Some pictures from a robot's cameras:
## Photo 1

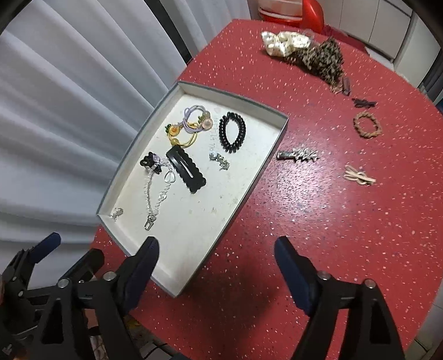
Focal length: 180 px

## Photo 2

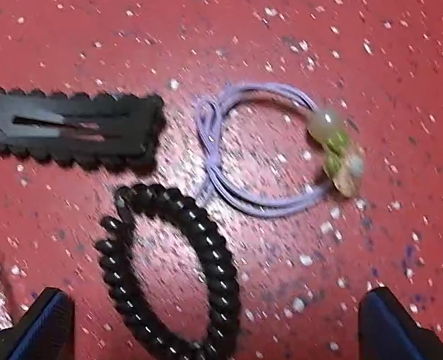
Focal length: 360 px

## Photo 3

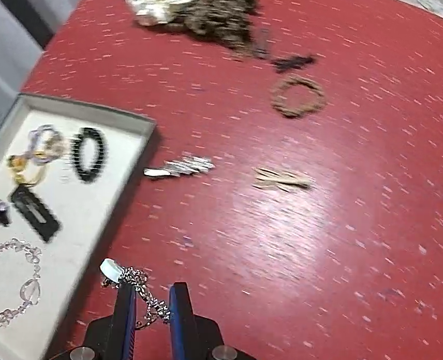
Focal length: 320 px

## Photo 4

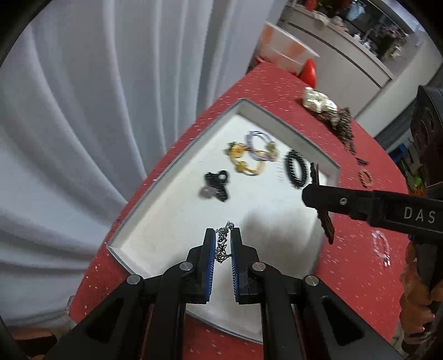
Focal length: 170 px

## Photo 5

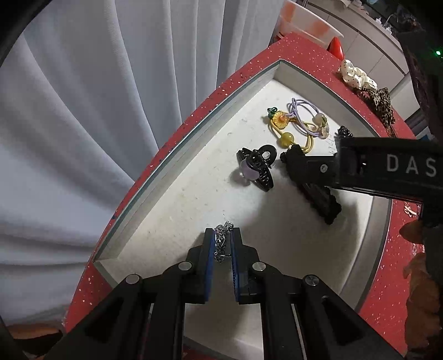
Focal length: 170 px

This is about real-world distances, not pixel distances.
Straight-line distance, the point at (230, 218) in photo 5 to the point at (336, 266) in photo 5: 4.7 in.
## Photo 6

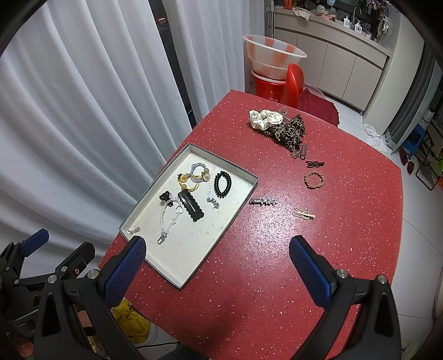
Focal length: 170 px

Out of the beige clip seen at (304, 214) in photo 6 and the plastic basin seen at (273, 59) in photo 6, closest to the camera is the beige clip.
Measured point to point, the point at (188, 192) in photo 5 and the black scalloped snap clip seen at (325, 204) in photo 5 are 4.9 in apart.
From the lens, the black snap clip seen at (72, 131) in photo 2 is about 4.8 in away.
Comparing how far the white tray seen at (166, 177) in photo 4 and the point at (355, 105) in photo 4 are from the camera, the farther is the point at (355, 105) in photo 4.
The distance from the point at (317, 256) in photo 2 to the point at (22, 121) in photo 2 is 4.8 in.
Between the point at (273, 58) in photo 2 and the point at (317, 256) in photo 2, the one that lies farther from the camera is the point at (273, 58) in photo 2.
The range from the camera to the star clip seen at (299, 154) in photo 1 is 9.1 in.
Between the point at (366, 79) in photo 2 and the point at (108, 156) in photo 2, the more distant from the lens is the point at (366, 79) in photo 2.
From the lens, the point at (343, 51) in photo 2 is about 5.6 in away.
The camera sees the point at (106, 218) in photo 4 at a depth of 20.0 in.
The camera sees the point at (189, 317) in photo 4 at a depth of 6.0 in.
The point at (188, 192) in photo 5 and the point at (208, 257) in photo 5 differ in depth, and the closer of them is the point at (208, 257) in photo 5.
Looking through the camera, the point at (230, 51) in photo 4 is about 21.7 in away.
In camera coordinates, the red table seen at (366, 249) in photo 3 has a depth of 10.7 in.
